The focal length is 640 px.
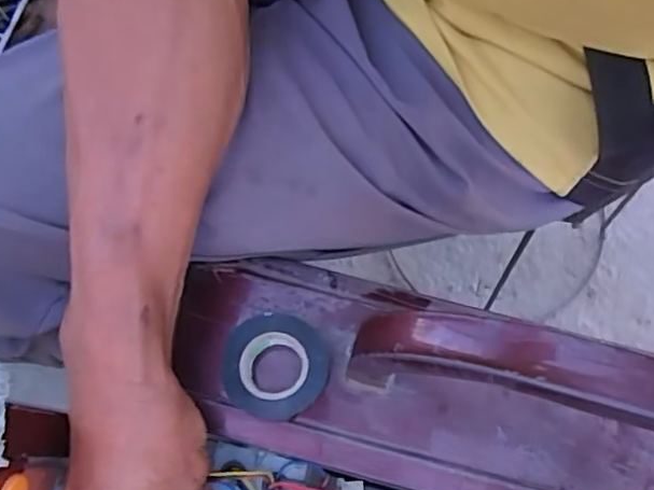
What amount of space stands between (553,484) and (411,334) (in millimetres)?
124

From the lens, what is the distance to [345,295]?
393 mm

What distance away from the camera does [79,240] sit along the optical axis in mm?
322

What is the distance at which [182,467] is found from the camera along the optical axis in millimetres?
329

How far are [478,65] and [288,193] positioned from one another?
5.10 inches

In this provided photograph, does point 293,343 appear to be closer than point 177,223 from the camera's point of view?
No

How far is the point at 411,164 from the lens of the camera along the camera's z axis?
37.0cm

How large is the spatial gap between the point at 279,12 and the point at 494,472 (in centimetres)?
30.4

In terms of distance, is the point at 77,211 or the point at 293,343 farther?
the point at 293,343

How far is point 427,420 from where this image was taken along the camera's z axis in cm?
36.2

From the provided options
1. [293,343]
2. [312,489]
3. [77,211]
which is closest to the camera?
[77,211]

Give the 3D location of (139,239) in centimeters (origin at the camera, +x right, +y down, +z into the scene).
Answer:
(-9.0, -0.1, 31.7)

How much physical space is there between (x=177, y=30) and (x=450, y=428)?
255mm

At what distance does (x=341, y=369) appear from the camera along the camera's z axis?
37.4 centimetres

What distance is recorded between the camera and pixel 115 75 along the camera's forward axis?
317 mm

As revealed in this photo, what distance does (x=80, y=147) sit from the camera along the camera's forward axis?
324 millimetres

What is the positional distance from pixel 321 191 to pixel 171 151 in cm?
9.0

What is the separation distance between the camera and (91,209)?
320 mm

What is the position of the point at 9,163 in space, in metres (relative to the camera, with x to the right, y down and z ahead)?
(-0.168, -0.041, 0.355)

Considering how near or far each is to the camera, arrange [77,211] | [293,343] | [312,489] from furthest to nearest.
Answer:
[312,489] → [293,343] → [77,211]

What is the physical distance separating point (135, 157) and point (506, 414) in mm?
244

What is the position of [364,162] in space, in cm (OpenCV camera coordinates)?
(2.2, -4.5, 37.0)
